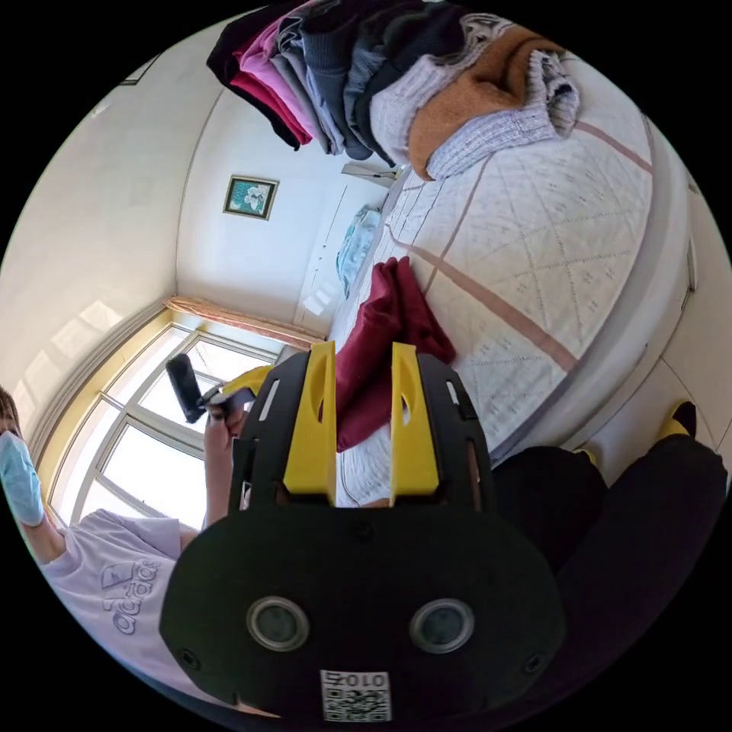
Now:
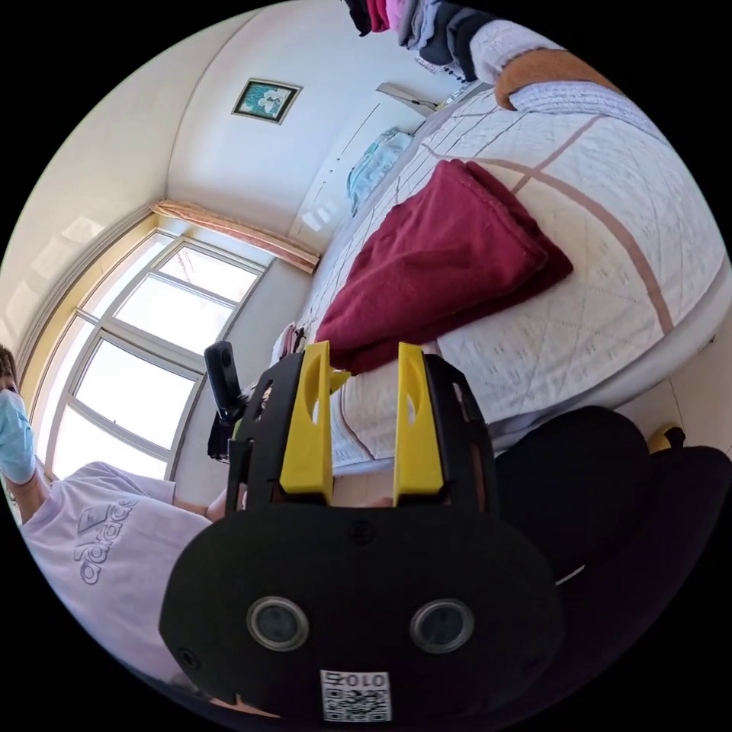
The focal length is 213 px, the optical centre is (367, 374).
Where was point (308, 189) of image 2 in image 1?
[303, 278]
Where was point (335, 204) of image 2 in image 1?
[331, 286]
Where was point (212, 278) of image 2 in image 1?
[229, 369]
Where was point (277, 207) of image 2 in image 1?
[280, 298]
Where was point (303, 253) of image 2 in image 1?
[309, 338]
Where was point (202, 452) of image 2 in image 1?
hidden
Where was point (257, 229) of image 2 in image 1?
[264, 320]
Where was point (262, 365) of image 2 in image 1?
hidden
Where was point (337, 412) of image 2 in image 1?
[341, 486]
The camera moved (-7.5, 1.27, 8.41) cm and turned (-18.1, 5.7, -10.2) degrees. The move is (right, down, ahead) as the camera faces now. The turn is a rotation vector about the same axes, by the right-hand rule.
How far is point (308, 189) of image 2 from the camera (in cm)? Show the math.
Same point in image 1: (303, 278)
Lens distortion: too large to triangulate
Depth ≈ 185.6 cm
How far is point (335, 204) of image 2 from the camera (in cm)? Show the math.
Same point in image 1: (331, 286)
Lens distortion: too large to triangulate
Depth ≈ 200.1 cm
